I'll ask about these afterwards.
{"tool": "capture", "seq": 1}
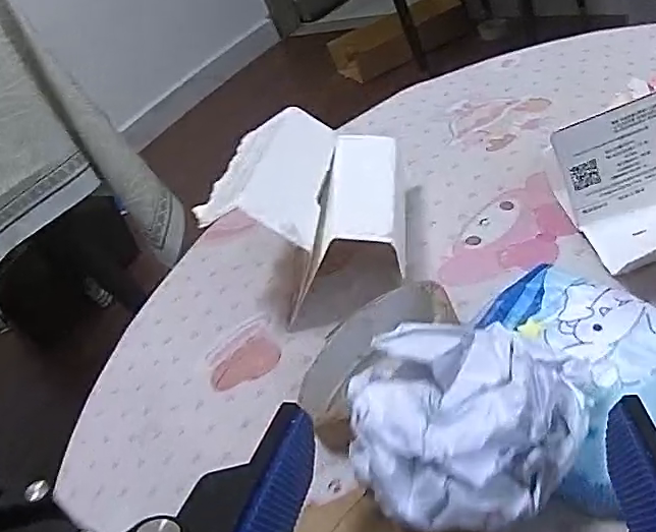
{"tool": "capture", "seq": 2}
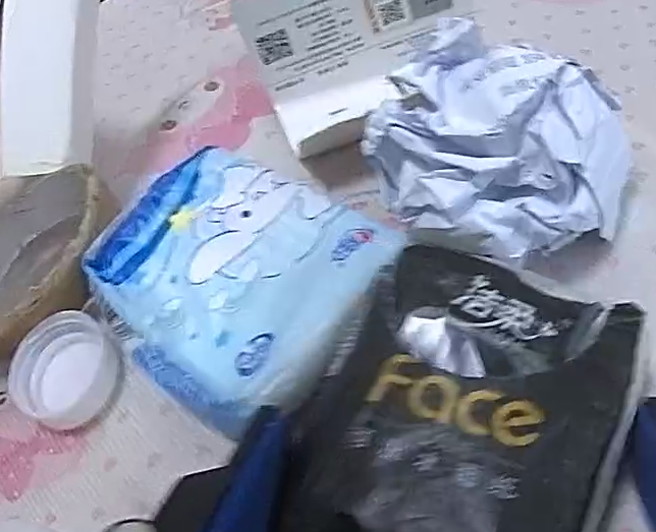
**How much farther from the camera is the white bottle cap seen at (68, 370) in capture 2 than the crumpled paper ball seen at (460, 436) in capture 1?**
3.4 centimetres

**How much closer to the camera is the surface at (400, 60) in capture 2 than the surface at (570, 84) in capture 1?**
10.1 centimetres

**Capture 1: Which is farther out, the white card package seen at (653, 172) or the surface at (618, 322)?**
the white card package seen at (653, 172)

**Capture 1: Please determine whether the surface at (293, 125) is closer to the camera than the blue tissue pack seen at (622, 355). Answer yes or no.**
no

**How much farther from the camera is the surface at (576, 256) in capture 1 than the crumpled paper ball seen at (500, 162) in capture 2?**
8.7 centimetres

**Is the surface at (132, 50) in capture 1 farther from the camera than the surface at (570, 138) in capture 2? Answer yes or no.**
yes

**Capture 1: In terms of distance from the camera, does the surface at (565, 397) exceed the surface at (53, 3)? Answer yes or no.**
no

